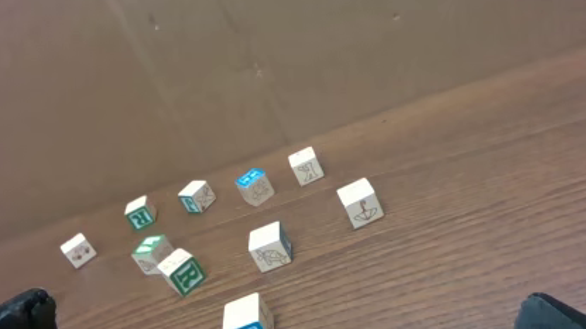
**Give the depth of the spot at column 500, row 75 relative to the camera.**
22 in

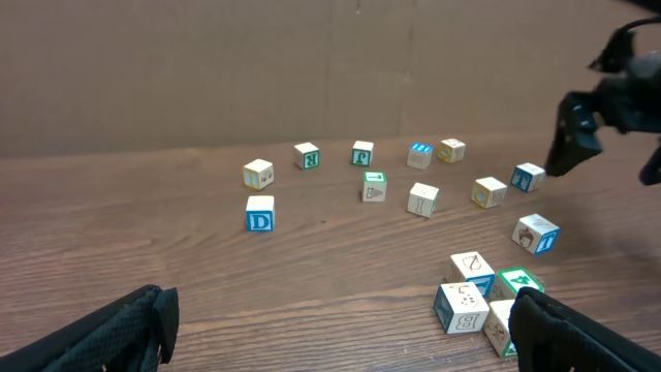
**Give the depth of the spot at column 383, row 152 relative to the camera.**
24 in

